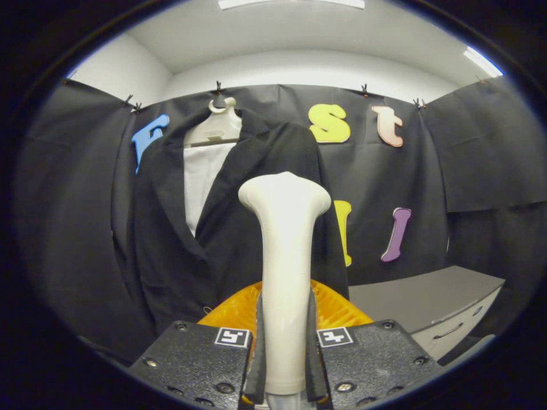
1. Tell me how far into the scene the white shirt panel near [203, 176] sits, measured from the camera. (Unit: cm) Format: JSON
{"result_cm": 31.7}
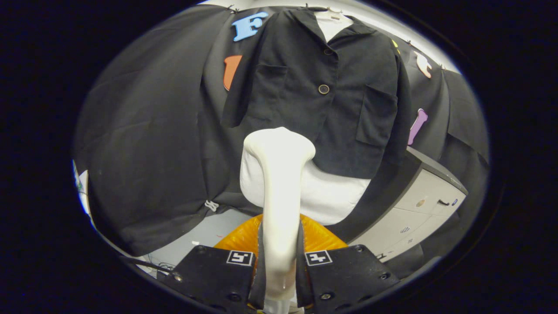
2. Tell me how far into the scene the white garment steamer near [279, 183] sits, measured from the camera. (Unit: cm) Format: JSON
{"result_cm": 12.7}
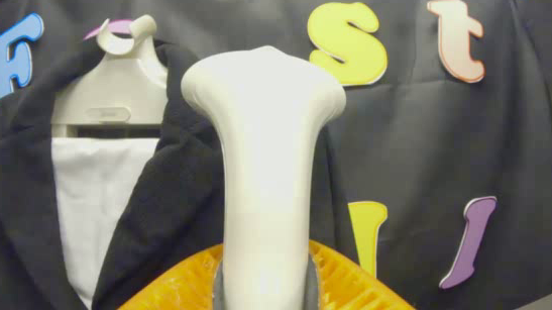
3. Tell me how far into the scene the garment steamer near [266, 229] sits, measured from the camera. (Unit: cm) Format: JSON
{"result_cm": 11.9}
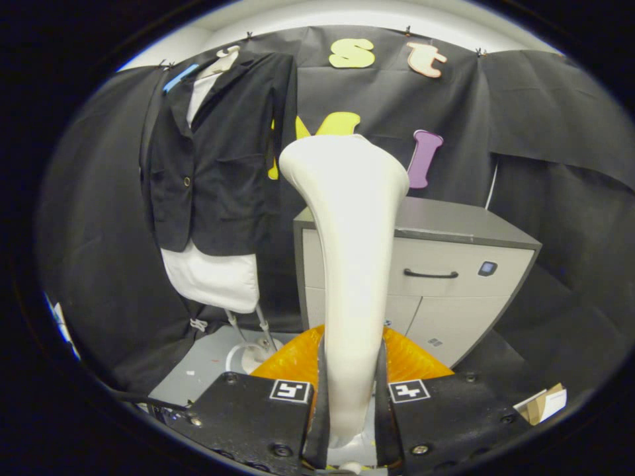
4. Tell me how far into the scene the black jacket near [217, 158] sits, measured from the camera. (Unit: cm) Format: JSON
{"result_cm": 41.8}
